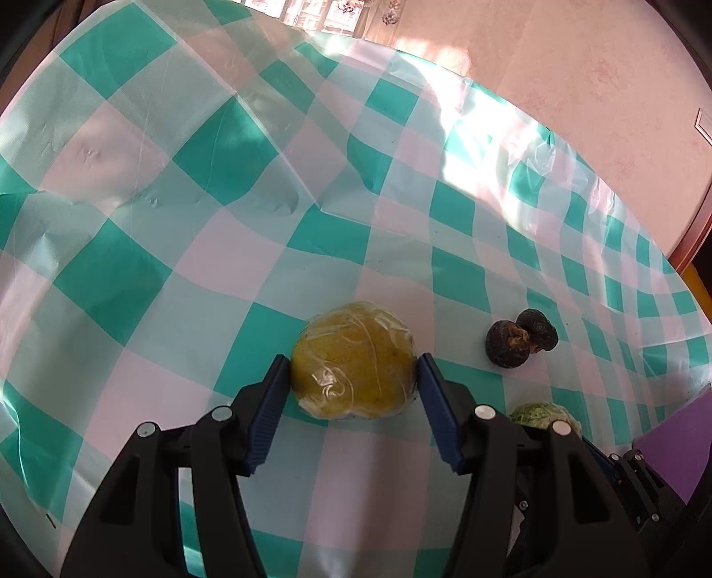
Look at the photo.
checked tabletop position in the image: <187, 248>
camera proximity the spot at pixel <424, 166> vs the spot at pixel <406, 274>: The spot at pixel <406, 274>.
